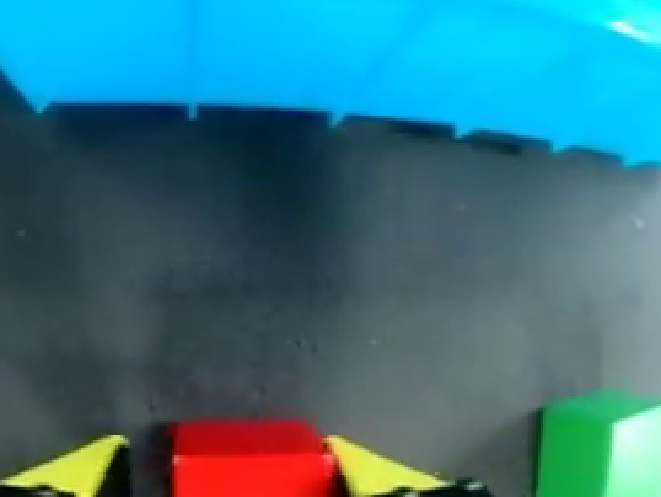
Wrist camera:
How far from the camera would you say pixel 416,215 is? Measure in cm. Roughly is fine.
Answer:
13 centimeters.
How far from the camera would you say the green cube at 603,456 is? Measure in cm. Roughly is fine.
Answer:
11 centimeters.
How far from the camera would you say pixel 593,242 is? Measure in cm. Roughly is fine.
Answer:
14 centimeters.
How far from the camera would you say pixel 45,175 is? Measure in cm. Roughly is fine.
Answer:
11 centimeters.
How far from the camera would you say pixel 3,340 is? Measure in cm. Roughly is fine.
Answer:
10 centimeters.
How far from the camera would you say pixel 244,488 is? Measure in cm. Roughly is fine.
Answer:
8 centimeters.
